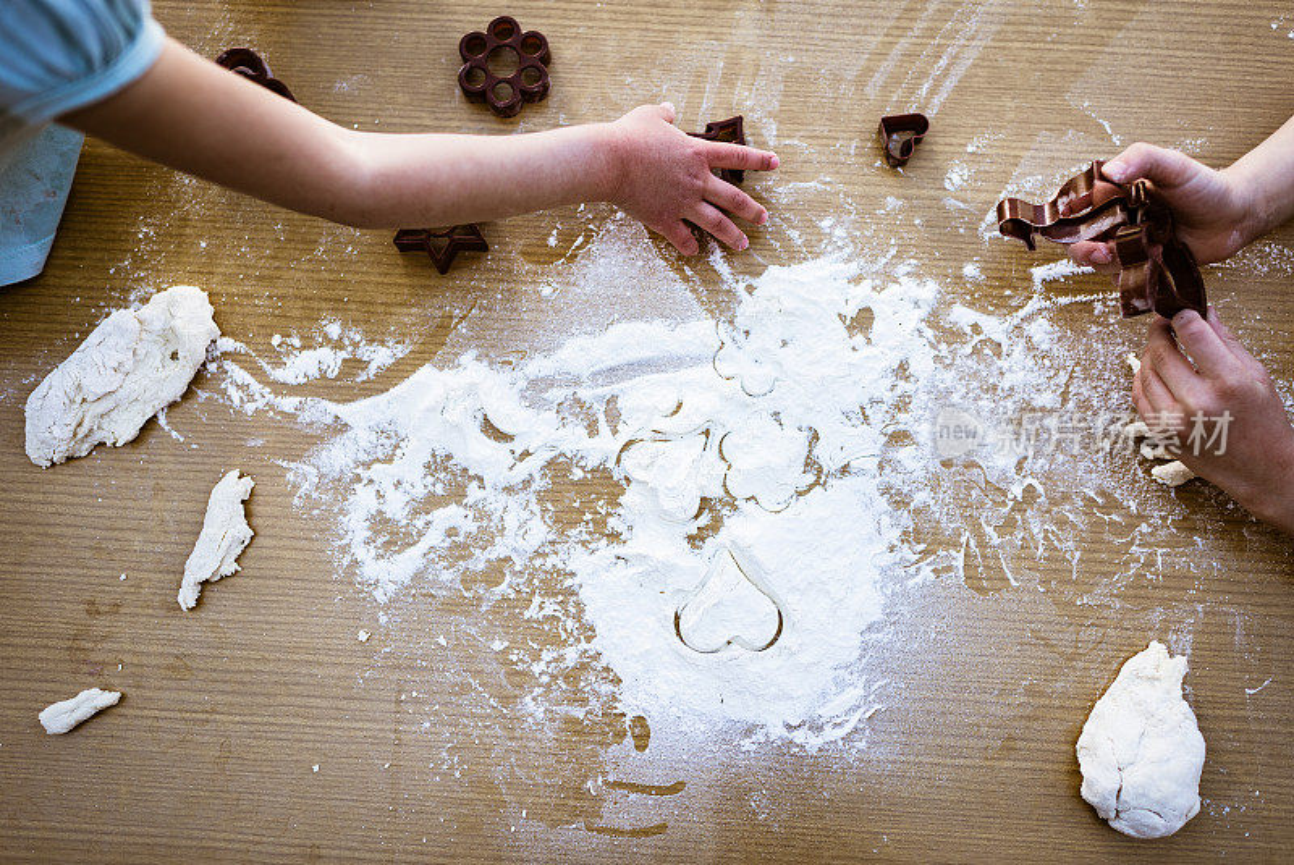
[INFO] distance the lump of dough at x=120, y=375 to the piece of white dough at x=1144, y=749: 59.0cm
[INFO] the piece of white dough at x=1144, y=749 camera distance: 53.7cm
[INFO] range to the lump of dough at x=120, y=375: 57.4cm
